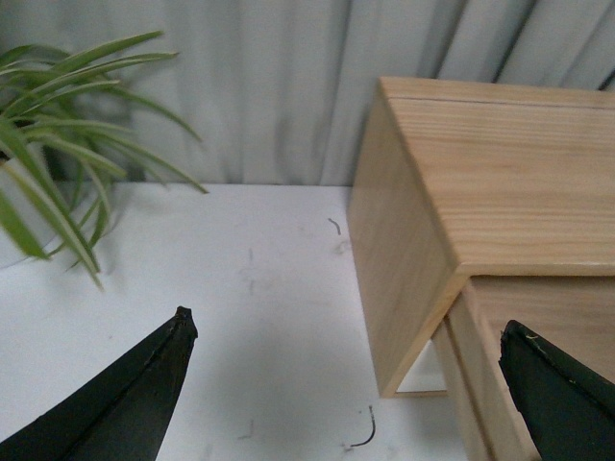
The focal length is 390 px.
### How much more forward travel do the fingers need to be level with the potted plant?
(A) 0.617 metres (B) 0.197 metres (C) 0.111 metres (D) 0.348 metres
(D) 0.348 metres

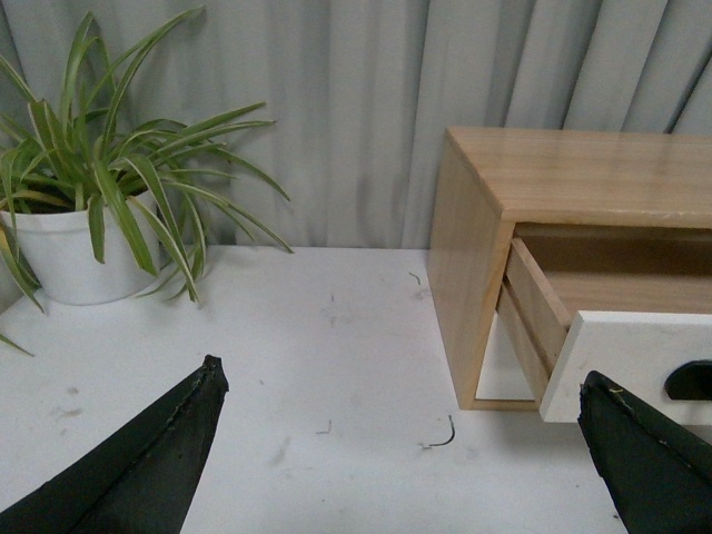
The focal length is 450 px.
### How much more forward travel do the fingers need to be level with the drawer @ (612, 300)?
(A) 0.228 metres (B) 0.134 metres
(A) 0.228 metres

